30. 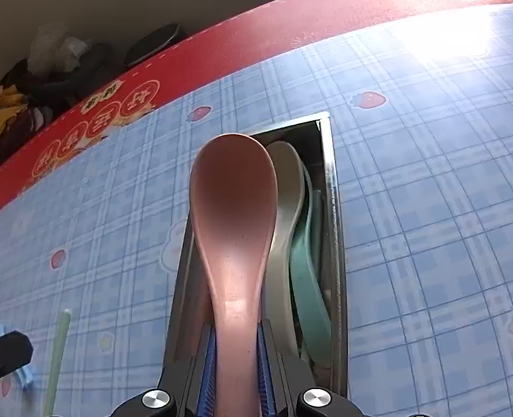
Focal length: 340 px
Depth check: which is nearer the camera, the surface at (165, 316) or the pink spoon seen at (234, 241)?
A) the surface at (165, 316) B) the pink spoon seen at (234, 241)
B) the pink spoon seen at (234, 241)
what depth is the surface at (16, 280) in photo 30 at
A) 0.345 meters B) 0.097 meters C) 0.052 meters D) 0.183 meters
A) 0.345 meters
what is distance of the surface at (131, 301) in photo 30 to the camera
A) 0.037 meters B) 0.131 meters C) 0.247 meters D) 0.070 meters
C) 0.247 meters
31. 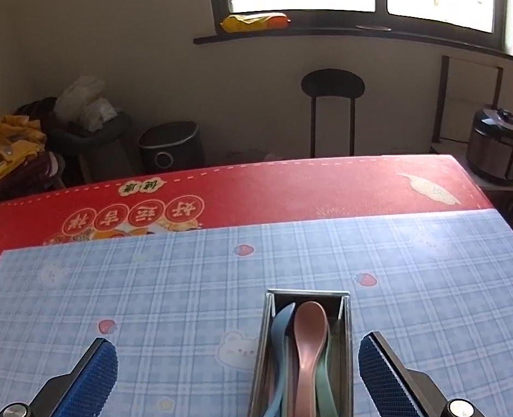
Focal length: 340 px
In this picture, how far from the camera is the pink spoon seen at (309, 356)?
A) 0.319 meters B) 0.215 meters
A) 0.319 meters
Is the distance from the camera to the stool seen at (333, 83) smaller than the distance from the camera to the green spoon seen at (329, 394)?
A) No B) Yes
A) No
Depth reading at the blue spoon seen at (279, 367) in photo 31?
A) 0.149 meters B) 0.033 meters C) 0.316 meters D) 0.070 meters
C) 0.316 meters
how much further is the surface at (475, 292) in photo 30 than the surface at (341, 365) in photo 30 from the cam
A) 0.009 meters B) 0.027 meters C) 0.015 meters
B) 0.027 meters
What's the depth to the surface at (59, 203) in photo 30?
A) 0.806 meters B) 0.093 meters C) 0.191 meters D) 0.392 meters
D) 0.392 meters
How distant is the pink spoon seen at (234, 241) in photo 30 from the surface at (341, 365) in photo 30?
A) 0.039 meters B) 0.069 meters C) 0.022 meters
B) 0.069 meters
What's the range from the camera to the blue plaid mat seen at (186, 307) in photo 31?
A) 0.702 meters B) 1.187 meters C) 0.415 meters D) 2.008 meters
C) 0.415 meters
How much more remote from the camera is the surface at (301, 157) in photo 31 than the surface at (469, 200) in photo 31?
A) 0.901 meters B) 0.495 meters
A) 0.901 meters
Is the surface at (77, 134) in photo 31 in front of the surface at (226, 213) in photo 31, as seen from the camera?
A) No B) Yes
A) No
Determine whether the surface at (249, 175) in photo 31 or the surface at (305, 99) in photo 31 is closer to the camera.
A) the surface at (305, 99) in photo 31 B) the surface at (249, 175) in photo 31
B) the surface at (249, 175) in photo 31
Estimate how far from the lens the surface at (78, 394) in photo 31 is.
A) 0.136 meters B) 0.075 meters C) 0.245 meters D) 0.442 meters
B) 0.075 meters
